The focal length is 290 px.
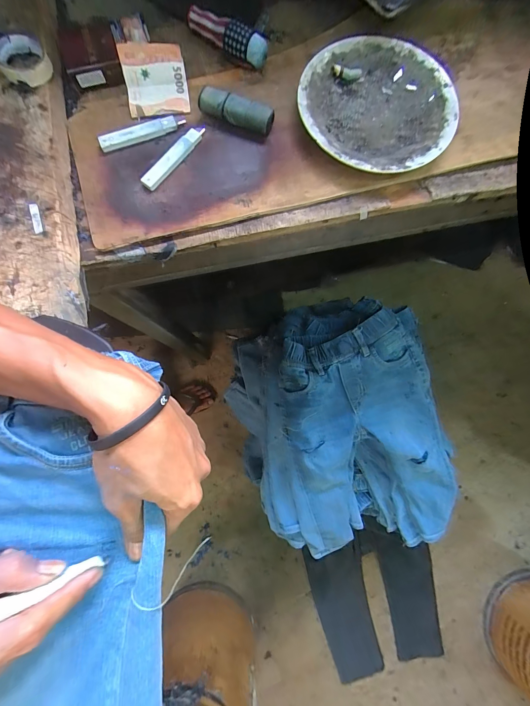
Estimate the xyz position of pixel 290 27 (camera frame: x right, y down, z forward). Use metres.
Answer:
(0.031, -0.392, 0.353)

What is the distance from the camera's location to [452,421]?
110.6 cm

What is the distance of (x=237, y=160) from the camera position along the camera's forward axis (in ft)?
1.068

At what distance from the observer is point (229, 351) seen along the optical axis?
43.68 inches

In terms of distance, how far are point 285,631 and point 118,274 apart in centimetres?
122.3

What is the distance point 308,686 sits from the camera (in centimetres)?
93.2

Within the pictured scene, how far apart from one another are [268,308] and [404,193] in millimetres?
814

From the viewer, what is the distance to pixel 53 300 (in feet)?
0.908

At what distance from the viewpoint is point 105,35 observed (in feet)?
1.036

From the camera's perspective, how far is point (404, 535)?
71.1 cm

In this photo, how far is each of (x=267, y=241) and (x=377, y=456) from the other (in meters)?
0.565

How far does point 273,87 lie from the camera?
34.7 centimetres

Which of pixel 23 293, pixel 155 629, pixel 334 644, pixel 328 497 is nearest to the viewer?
pixel 155 629

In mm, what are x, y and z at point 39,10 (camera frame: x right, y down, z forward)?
(-253, -385, 328)

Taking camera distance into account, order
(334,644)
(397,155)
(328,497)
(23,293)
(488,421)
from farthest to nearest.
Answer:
1. (488,421)
2. (334,644)
3. (328,497)
4. (397,155)
5. (23,293)

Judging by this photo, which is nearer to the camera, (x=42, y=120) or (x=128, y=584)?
(x=128, y=584)

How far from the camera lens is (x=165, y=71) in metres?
0.319

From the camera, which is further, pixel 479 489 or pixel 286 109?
pixel 479 489

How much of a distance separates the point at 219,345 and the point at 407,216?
824 millimetres

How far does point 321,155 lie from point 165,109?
0.591ft

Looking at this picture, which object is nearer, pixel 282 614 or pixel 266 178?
pixel 266 178

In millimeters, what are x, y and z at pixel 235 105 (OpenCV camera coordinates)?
(-32, -267, 315)

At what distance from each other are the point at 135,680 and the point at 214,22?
24.56 inches
